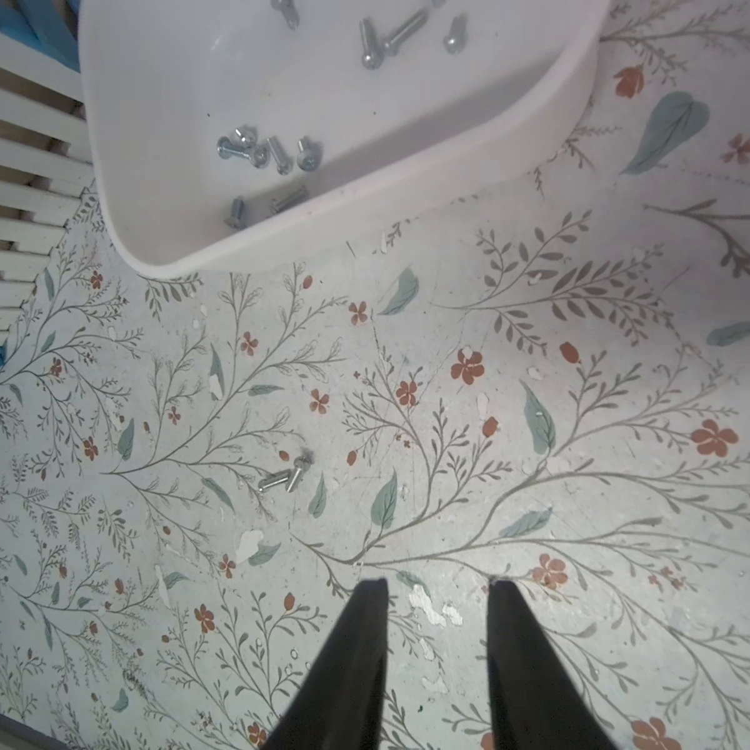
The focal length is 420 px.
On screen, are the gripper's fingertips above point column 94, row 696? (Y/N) Y
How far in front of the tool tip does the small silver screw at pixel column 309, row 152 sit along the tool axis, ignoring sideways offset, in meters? 0.191
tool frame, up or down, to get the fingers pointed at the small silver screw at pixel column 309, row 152 up
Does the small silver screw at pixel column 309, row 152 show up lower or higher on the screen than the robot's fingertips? higher
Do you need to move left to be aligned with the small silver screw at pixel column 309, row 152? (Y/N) Y
